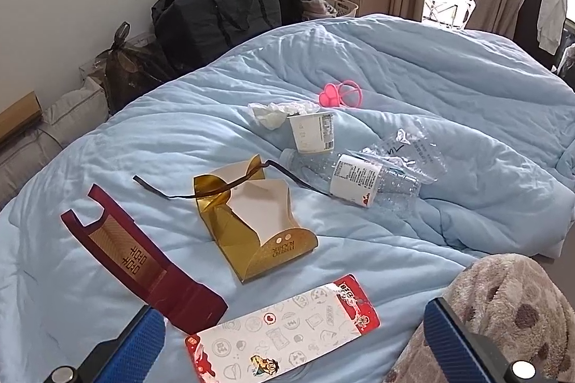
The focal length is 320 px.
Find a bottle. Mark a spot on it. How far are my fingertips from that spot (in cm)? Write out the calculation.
Where the fingertips would meet: pixel (295, 302), depth ≈ 13.1 cm
Bottle: pixel (362, 182), depth ≈ 41.7 cm
Ahead = object depth - fingertip depth = 41.7 - 13.1 = 28.6 cm
Right of the fingertips ≈ 8.9 cm
Down from the fingertips ≈ -8.4 cm
Total distance = sqrt(ahead^2 + right^2 + down^2) = sqrt(28.6^2 + 8.9^2 + (-8.4)^2) = 31.1 cm
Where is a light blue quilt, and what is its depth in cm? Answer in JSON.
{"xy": [518, 142], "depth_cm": 50.0}
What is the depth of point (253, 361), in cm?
27.6
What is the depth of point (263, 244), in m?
0.33
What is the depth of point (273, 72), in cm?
62.9
